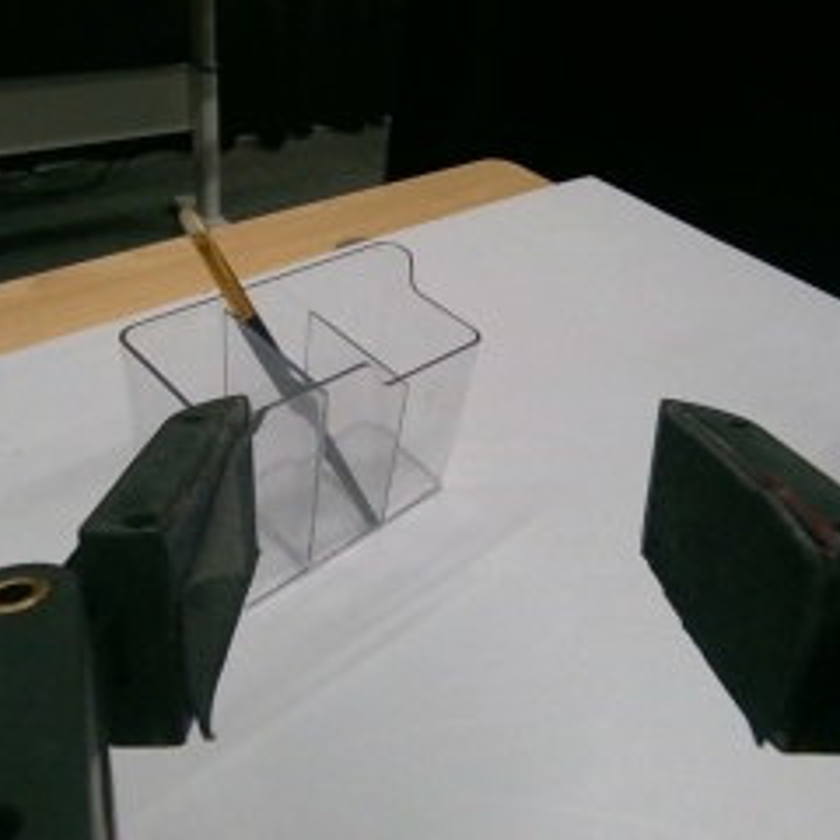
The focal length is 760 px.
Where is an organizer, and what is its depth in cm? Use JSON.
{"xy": [355, 393], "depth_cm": 26.2}
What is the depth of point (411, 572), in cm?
32.0
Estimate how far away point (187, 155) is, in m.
2.231
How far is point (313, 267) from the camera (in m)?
0.301
